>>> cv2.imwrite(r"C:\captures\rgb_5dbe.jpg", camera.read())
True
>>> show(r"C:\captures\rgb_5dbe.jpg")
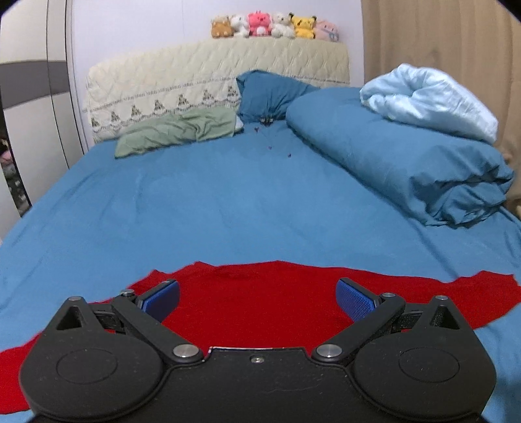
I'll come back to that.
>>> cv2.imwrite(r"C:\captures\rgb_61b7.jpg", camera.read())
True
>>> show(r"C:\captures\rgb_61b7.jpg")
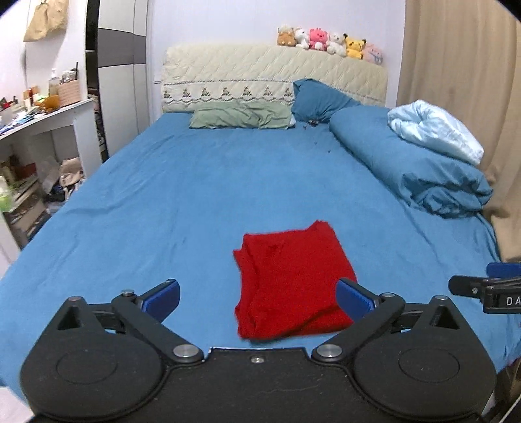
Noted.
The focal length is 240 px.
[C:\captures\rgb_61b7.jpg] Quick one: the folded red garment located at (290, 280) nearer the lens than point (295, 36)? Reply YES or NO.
YES

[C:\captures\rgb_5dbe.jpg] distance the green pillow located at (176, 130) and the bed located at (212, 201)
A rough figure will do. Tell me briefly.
Around 0.67 m, point to point.

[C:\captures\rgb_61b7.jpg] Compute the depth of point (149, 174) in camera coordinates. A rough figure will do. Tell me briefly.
That's 0.82 m.

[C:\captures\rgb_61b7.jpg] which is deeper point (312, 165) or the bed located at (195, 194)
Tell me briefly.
My answer is point (312, 165).

